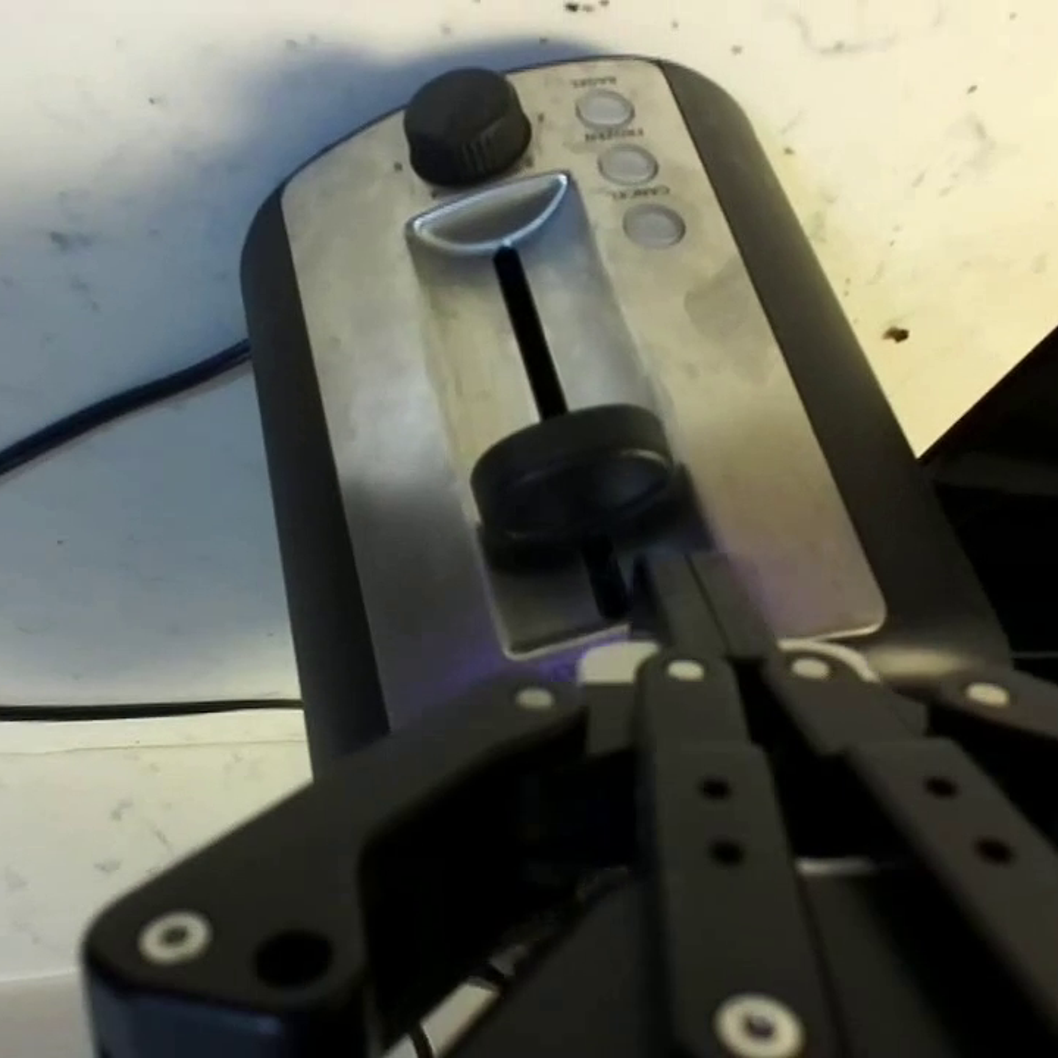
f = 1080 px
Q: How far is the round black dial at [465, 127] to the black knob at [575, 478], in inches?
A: 3.6 inches
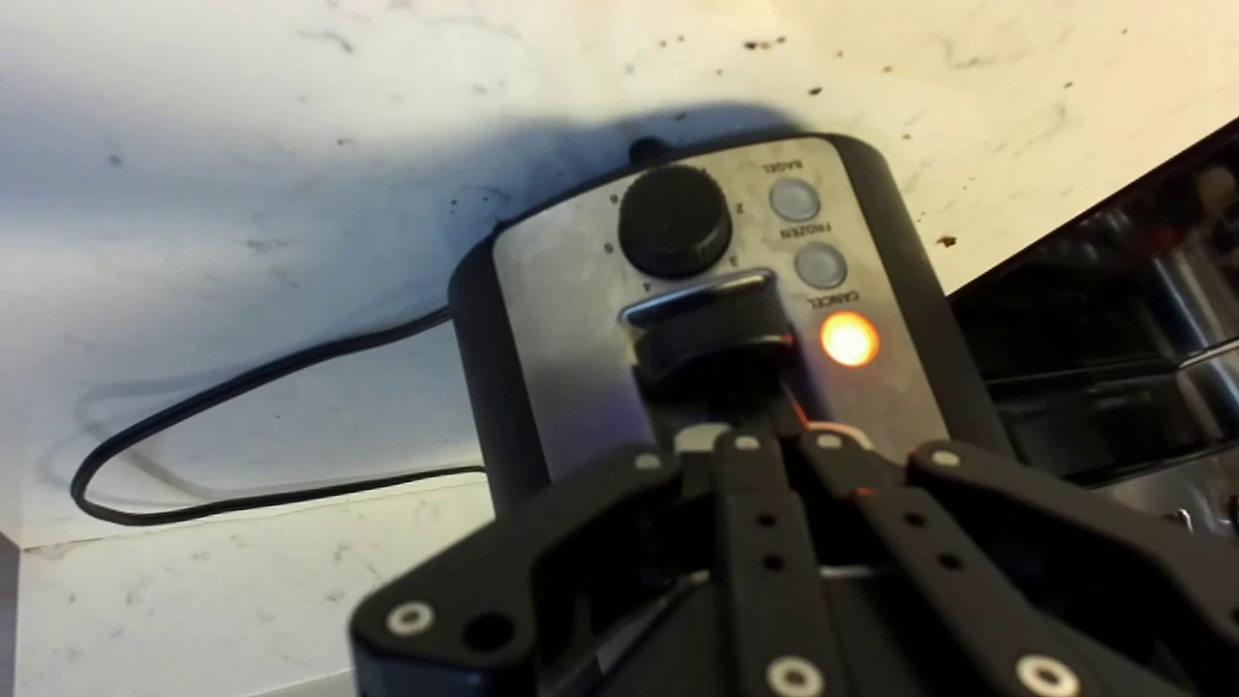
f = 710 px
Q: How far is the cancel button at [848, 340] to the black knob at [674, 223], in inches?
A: 1.8 inches
